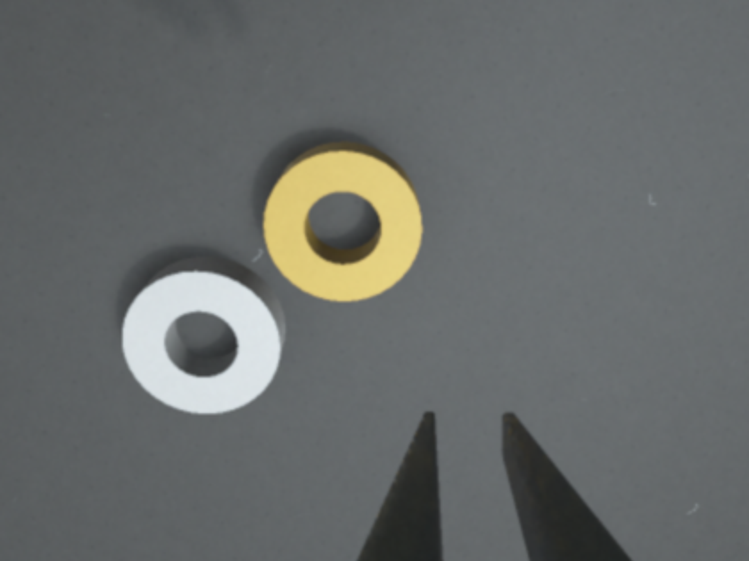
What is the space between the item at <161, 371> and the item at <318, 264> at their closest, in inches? 0.6 inches
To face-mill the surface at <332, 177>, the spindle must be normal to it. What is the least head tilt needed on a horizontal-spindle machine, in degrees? 90°
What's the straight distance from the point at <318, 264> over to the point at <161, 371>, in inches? 3.4 inches
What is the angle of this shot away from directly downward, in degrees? 22°
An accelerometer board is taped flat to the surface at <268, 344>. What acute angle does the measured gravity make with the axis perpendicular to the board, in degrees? 1°
